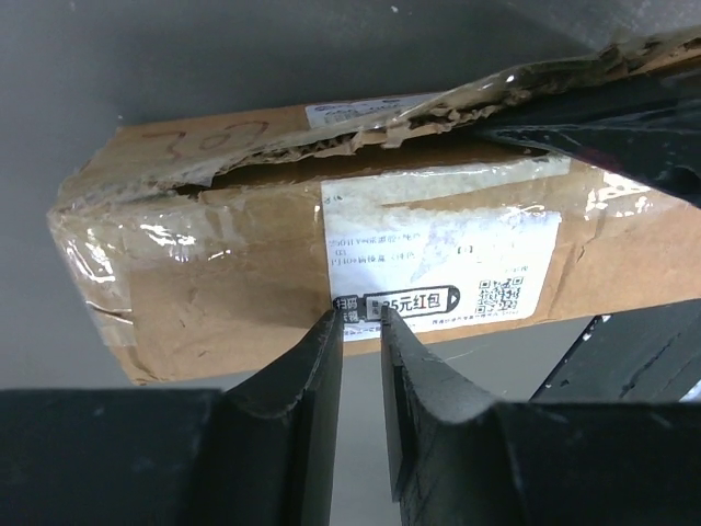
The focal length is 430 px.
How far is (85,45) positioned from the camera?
0.157m

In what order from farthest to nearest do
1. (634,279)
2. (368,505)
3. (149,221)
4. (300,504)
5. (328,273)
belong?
(368,505) > (634,279) > (328,273) > (149,221) > (300,504)

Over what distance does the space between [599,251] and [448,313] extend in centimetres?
5.5

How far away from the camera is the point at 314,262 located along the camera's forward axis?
5.15 inches

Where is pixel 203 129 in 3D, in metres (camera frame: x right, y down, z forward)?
(-0.055, -0.048, 0.153)

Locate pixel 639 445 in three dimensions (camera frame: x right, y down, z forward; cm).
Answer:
(2.1, 1.3, 3.1)

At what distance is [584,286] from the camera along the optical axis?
0.155 m

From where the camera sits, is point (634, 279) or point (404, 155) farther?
point (634, 279)

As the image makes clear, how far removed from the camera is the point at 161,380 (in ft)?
0.474

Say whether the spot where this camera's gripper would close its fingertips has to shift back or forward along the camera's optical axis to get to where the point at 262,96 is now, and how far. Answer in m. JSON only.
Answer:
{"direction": "forward", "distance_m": 0.026}

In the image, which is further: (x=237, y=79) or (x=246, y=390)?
(x=237, y=79)

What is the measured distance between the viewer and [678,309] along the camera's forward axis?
27.2 cm

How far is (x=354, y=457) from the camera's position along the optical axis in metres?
0.302

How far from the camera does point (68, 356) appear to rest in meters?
0.223

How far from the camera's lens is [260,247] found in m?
0.124

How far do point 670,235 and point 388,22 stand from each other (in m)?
0.131

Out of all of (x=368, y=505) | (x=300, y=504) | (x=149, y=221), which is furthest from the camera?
(x=368, y=505)

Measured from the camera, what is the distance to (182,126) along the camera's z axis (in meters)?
0.160

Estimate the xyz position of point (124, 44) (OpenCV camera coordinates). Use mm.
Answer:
(-87, -82, 159)

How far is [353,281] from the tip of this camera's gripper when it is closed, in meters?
0.018

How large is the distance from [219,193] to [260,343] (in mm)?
56

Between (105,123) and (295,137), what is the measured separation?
101 millimetres

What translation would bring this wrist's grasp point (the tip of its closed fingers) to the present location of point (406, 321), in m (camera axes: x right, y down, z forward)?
(0.017, 0.001, 0.001)

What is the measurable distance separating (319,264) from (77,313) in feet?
0.500

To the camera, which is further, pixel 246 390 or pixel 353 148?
pixel 353 148

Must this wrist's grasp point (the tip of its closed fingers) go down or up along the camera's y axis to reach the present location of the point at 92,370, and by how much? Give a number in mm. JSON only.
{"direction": "down", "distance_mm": 39}

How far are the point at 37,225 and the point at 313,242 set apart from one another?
142 millimetres
